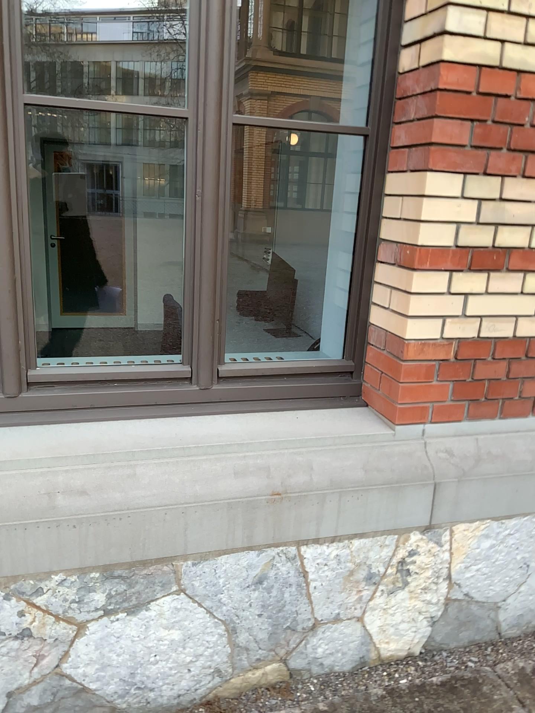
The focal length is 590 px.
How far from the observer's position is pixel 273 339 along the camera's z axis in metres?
3.77

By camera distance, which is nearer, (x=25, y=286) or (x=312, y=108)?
(x=25, y=286)

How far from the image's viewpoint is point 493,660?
2033 millimetres

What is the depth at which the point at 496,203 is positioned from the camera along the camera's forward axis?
1.75m

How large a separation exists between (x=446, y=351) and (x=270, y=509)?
73 cm

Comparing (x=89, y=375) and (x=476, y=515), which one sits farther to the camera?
(x=476, y=515)

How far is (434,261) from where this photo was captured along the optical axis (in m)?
1.78

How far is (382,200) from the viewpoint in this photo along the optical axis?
183 centimetres

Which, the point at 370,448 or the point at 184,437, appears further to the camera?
the point at 370,448

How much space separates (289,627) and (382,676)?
387mm

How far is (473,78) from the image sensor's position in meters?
1.64

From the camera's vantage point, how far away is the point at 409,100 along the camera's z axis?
5.69ft

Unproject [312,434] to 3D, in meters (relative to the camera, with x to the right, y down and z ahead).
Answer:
(0.14, 0.27, 1.83)

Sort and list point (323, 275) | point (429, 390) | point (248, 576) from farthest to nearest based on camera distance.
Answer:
point (323, 275) > point (429, 390) > point (248, 576)

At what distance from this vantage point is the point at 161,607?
169 cm

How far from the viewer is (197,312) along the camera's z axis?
1819 millimetres

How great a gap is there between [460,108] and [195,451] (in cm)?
123

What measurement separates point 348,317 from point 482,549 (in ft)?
2.96

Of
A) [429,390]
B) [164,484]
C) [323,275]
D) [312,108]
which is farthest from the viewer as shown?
[312,108]

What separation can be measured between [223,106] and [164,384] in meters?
0.85

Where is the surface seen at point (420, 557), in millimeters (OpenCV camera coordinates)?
(505, 682, 1927)

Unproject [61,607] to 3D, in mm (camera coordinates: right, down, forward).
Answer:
(-558, 703, 1602)

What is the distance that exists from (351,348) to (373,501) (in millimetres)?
542
